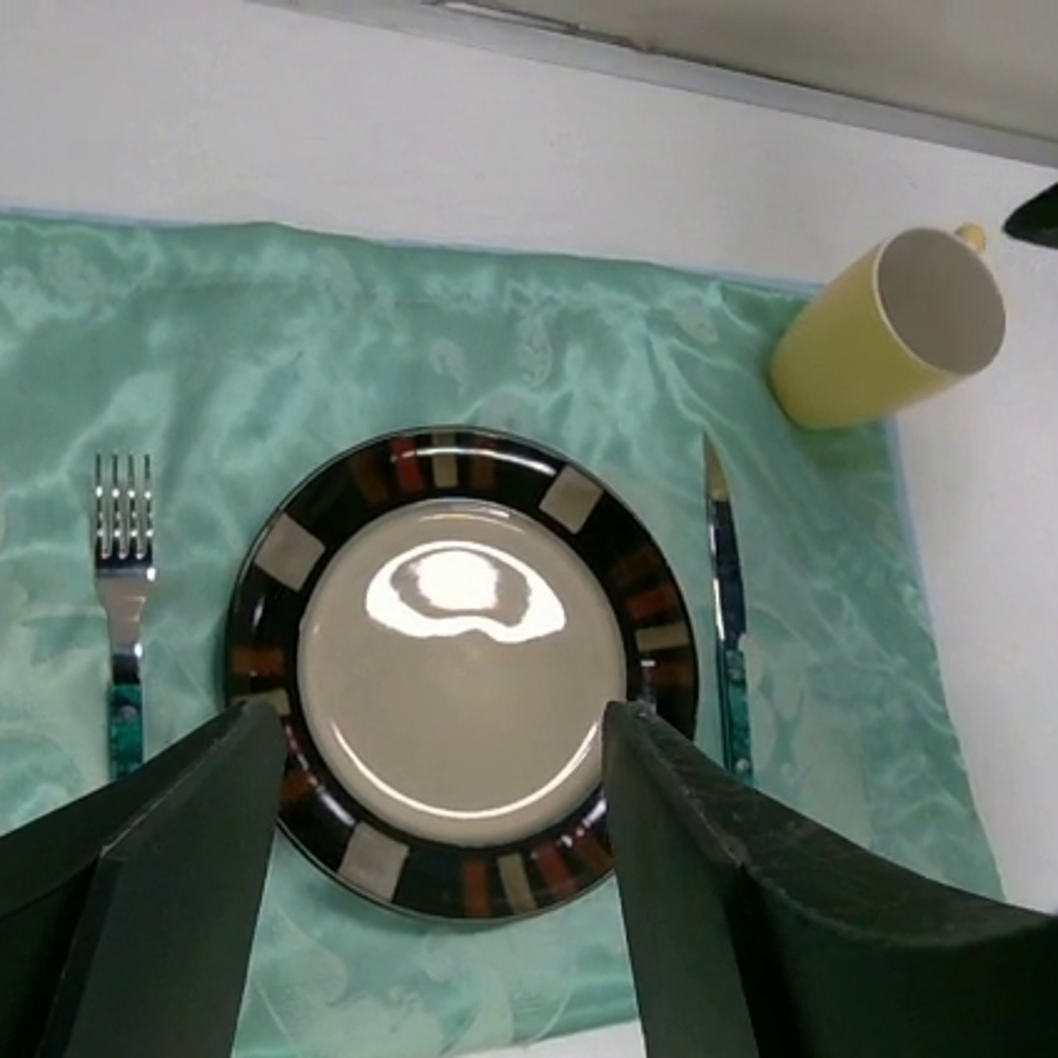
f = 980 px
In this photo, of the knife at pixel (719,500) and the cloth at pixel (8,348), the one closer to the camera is the cloth.
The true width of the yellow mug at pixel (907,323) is 7 cm.
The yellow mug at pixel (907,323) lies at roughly 51 cm from the camera.
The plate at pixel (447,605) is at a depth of 45 cm.
